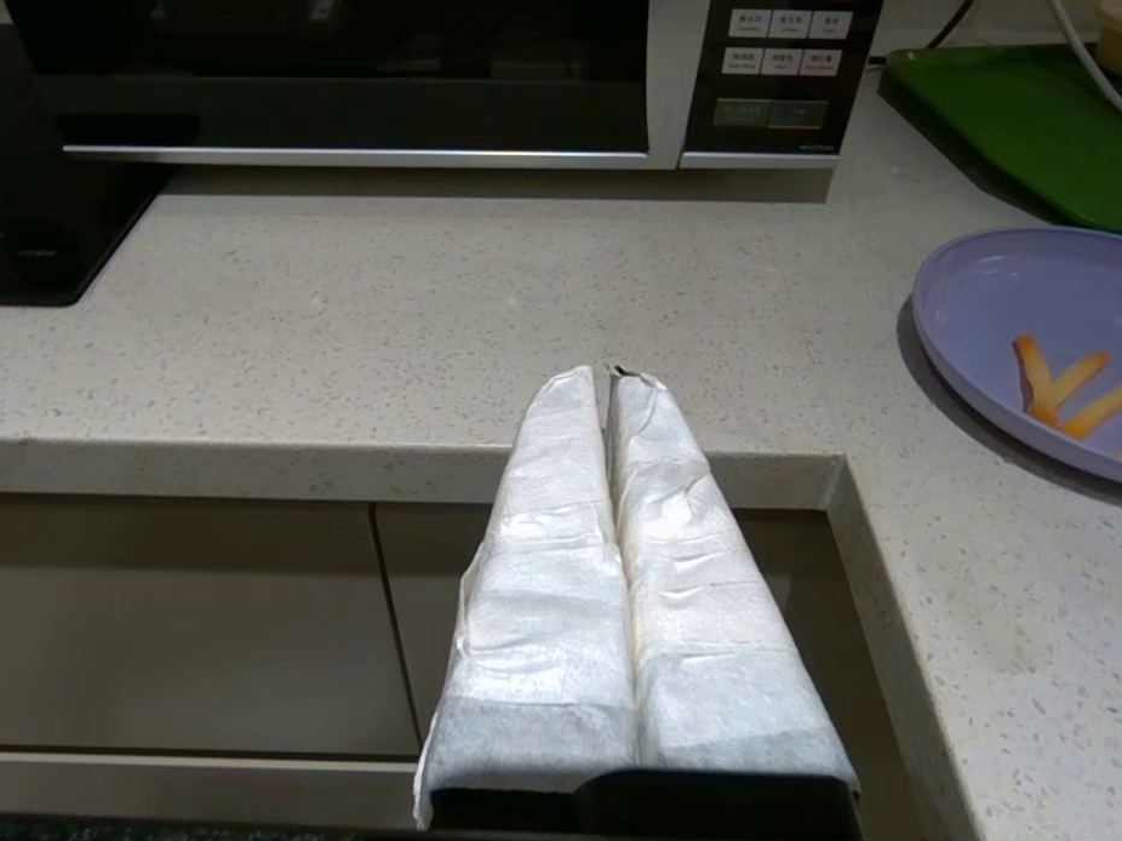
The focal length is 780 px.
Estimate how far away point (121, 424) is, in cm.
35.7
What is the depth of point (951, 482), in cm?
33.3
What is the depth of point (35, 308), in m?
0.418
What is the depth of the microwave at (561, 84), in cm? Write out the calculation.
True span ≈ 47.1 cm
Endpoints: (38, 84), (858, 84)
Span in pixels = 858 - 38 = 820 px
Distance = focal length · true span / span in pixels = 780 · 47.1 / 820 = 44.8 cm
